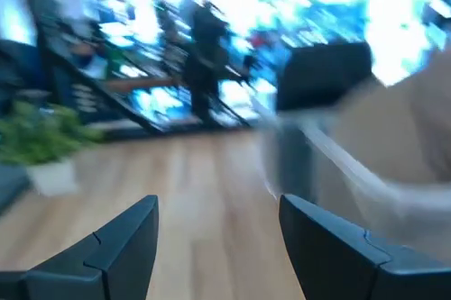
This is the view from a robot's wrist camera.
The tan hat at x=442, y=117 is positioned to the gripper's right.
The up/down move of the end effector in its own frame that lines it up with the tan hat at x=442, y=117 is 0.004 metres up.
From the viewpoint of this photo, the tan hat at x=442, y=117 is 0.251 metres away.
